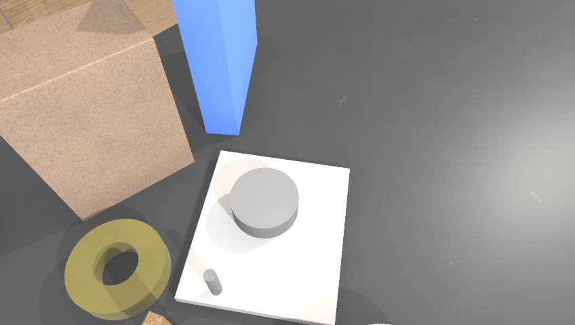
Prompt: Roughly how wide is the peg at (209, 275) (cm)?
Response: ~0.8 cm.

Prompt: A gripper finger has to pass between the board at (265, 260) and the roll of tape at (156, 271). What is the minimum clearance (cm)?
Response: ~1.1 cm.

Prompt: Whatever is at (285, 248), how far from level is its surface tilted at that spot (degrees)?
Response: ~0°.

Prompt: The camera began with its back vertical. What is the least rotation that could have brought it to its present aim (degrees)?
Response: ~57°.

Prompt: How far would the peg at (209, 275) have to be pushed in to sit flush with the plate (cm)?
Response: ~3.2 cm.

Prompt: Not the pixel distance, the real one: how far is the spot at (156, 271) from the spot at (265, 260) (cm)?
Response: ~7.7 cm.

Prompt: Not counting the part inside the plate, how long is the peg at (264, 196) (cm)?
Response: ~1.9 cm.

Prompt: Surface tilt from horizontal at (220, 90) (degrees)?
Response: ~90°.

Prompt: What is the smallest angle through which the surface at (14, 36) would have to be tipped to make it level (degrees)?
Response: ~0°.

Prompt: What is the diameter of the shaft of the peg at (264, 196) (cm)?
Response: ~5.3 cm.

